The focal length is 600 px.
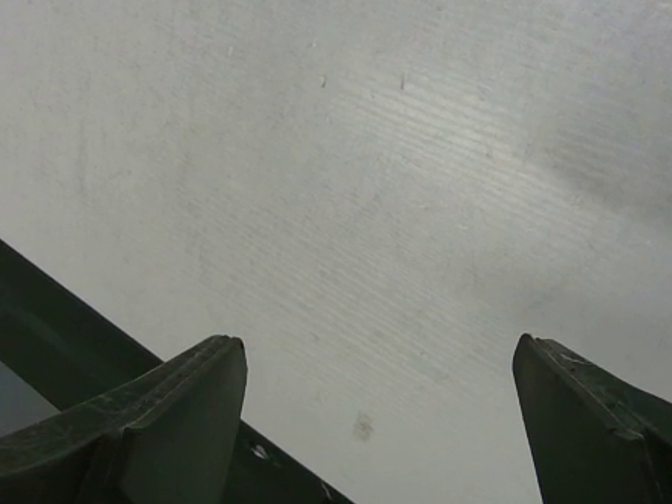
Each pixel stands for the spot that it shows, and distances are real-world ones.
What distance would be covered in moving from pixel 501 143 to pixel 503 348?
8.9 centimetres

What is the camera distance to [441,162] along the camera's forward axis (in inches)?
9.52

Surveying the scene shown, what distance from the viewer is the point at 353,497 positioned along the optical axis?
1.129 feet

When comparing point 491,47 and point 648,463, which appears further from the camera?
point 491,47

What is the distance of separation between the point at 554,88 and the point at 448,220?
68 mm

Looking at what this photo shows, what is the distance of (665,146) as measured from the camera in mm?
192

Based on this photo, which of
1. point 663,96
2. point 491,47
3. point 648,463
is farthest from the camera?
point 491,47

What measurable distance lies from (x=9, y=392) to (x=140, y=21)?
16.11 inches

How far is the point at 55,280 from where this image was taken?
0.453 meters

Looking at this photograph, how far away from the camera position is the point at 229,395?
0.138 m

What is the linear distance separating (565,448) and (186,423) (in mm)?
71

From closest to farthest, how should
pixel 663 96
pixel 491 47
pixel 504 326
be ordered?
pixel 663 96
pixel 491 47
pixel 504 326

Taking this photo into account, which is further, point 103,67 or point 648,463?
point 103,67

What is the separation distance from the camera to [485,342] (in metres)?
0.258

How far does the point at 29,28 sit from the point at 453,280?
0.969 feet

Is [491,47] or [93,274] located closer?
[491,47]

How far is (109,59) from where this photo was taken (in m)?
0.336

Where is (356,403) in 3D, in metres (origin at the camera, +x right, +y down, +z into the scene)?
(0.011, 0.081, 0.316)

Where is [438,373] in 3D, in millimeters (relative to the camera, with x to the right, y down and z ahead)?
(49, 57, 278)

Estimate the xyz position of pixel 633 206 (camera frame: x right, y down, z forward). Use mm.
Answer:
(106, -16, 204)

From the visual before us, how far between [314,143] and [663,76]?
0.483ft

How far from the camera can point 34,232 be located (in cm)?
44.5

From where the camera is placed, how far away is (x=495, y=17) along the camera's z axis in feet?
0.692
